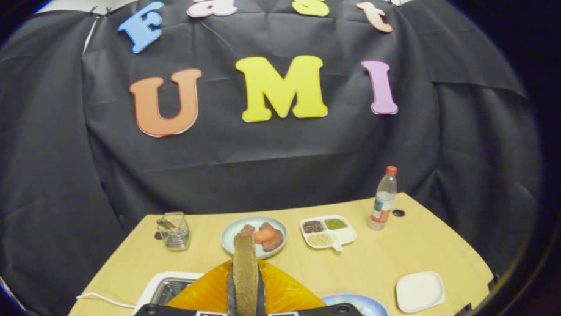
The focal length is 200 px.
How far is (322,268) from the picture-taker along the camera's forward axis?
42.5 centimetres

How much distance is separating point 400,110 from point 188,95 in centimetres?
100.7

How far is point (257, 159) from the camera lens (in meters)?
0.800

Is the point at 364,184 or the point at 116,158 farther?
the point at 364,184

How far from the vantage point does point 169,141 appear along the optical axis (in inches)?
28.37

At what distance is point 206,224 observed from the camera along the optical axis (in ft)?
2.104

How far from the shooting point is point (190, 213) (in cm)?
78.2

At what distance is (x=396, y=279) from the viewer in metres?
0.334

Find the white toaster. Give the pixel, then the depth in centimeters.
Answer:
(164, 290), 18.5 centimeters

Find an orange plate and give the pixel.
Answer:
(286, 295)

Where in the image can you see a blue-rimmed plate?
[365,309]

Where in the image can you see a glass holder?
[173,231]

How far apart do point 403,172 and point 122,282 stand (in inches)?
51.35

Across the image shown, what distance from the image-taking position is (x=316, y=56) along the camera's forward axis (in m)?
0.753

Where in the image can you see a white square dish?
[419,291]

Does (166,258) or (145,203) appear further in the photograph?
(145,203)

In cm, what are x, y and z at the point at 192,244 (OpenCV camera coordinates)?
(-26.7, 30.8, 51.0)

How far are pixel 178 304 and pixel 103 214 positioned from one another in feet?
3.137

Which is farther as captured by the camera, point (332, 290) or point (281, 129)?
point (281, 129)

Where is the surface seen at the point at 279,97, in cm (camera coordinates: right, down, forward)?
(0.1, -28.5, 77.5)

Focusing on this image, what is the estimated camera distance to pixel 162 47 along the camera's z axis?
63.0cm

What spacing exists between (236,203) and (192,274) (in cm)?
59.6

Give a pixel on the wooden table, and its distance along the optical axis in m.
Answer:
(381, 259), 0.425 m
